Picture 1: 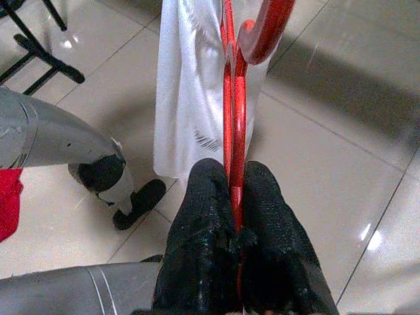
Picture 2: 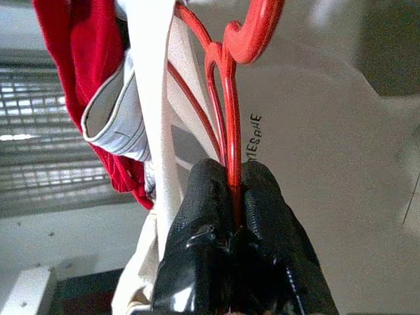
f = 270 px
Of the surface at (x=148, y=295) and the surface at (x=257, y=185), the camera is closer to the surface at (x=257, y=185).
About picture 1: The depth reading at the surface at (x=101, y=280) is 249 mm.
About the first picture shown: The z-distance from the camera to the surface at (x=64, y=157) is 381 mm.
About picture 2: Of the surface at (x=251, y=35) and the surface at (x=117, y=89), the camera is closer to the surface at (x=251, y=35).
